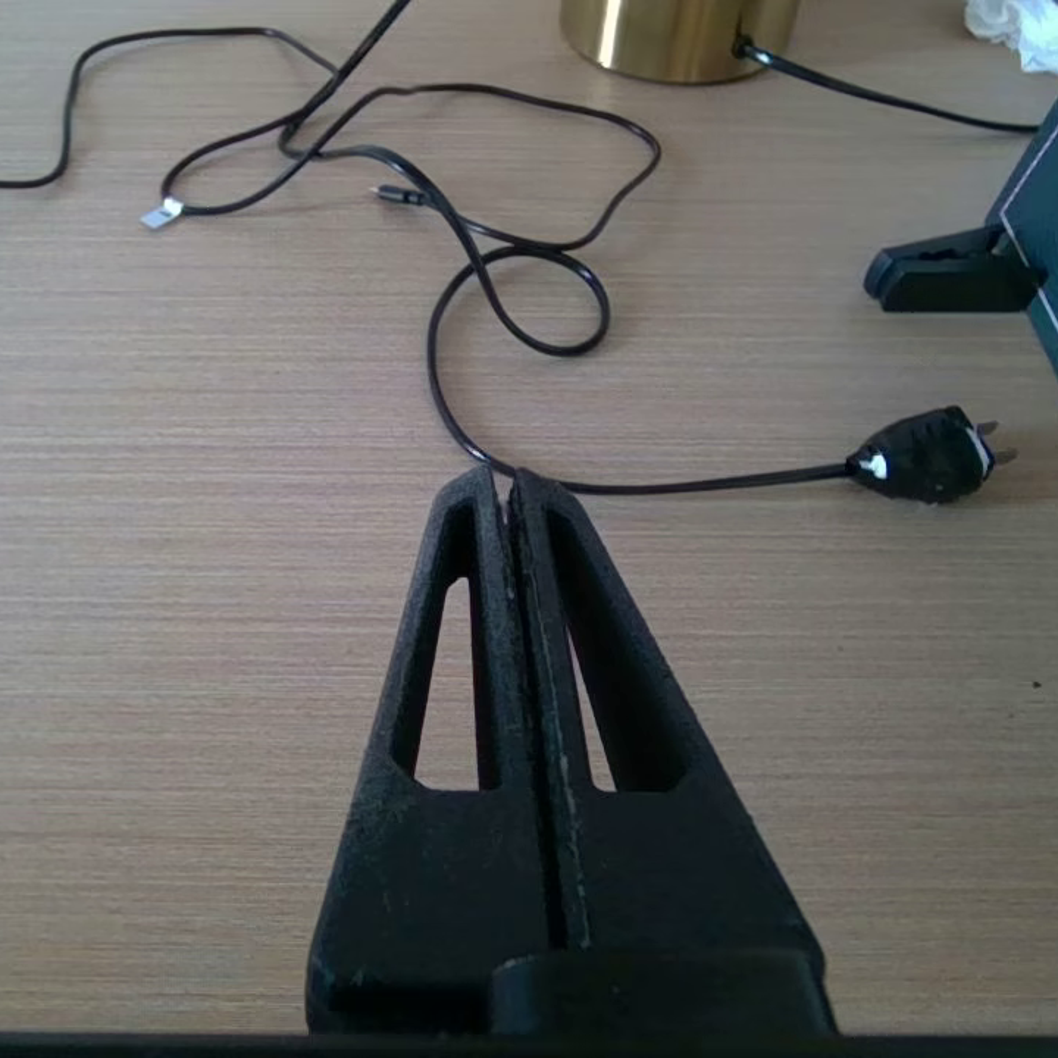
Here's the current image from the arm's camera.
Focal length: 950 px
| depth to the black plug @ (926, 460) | 0.333 m |
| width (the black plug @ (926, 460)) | 0.033 m |
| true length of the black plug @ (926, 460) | 0.049 m |
